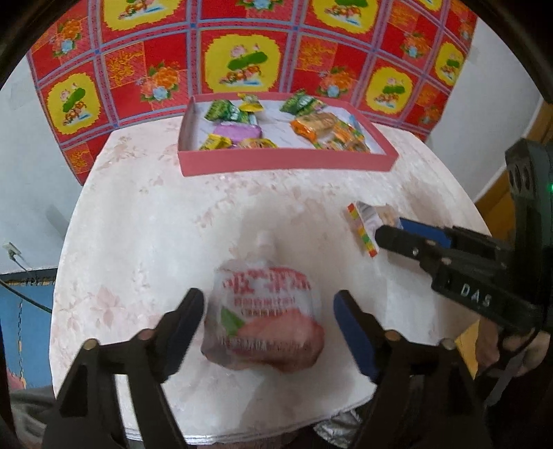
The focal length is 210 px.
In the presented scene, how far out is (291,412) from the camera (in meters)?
0.110

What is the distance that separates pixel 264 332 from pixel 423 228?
0.156 metres

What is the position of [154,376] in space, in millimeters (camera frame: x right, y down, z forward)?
(-37, 46, 51)

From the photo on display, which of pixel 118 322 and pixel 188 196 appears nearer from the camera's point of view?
pixel 118 322

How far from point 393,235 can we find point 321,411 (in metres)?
0.145

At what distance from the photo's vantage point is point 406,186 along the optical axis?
0.834 feet

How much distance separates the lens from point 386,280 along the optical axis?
0.173 metres

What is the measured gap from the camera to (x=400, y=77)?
0.270 m

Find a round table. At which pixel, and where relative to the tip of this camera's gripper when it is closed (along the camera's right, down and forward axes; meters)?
(145, 214), offset (-0.118, -0.055, 0.049)

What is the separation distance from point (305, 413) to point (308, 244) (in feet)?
0.463

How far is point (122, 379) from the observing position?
0.338ft

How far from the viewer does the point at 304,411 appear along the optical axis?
0.363 ft

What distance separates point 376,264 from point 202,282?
157 millimetres

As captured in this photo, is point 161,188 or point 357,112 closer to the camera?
point 161,188

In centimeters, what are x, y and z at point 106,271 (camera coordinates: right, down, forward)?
(-14.1, 3.2, 14.3)

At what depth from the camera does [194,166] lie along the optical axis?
0.659ft

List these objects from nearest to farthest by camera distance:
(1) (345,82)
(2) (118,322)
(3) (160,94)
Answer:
(2) (118,322) → (3) (160,94) → (1) (345,82)

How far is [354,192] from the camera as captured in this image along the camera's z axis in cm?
22.7
